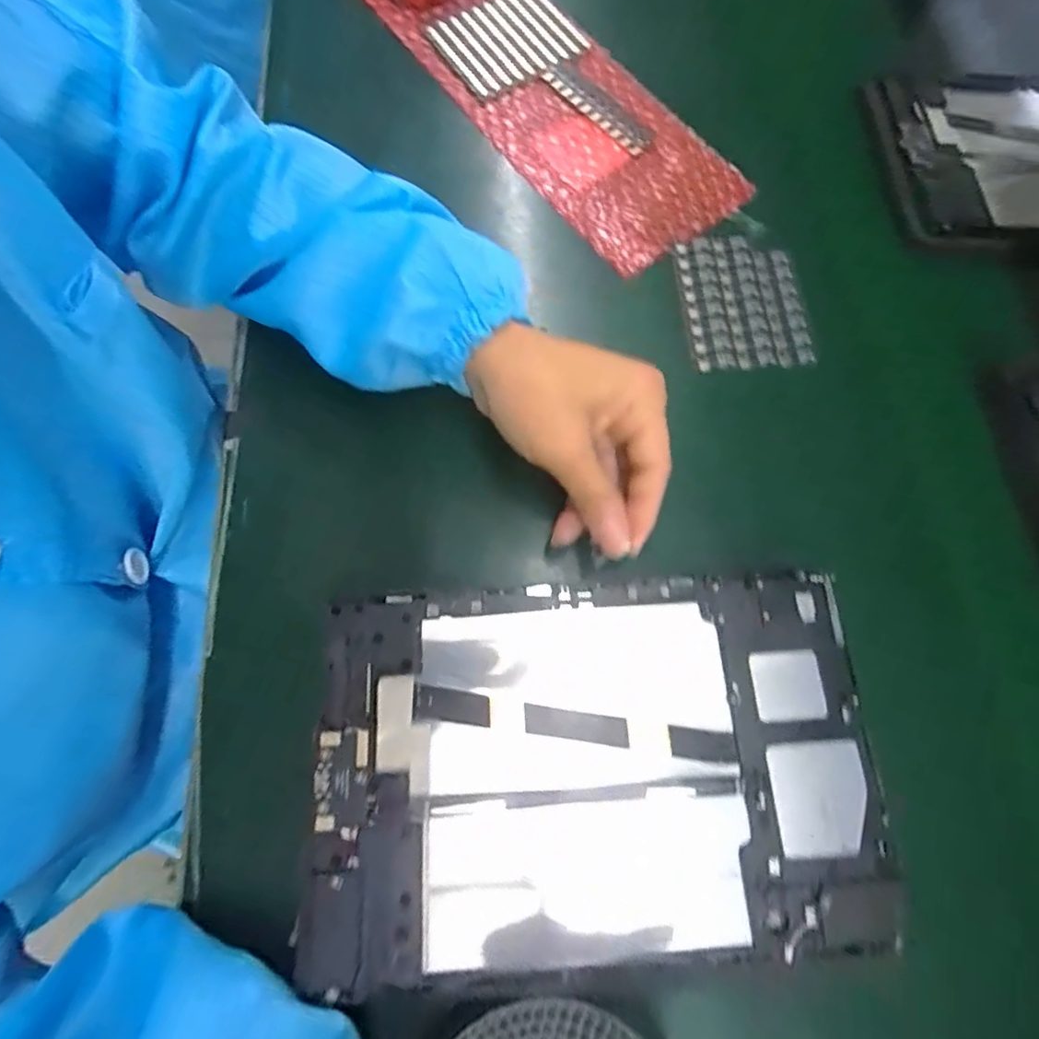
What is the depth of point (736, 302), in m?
0.351
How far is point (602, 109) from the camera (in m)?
0.411
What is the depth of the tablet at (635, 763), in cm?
24.8
